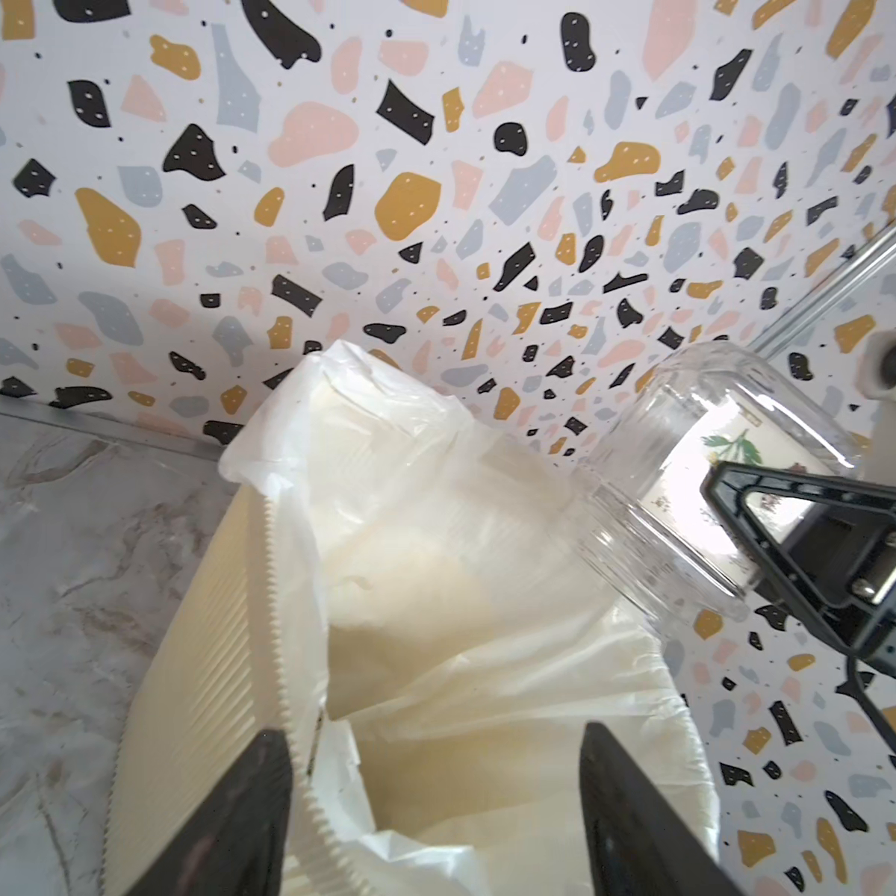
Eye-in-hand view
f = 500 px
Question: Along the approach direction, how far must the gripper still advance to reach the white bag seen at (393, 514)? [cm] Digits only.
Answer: 23.4

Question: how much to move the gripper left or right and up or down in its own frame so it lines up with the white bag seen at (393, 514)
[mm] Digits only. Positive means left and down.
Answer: [+30, +98]

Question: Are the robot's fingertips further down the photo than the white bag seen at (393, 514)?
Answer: yes

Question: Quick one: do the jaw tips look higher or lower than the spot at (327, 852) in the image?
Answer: higher

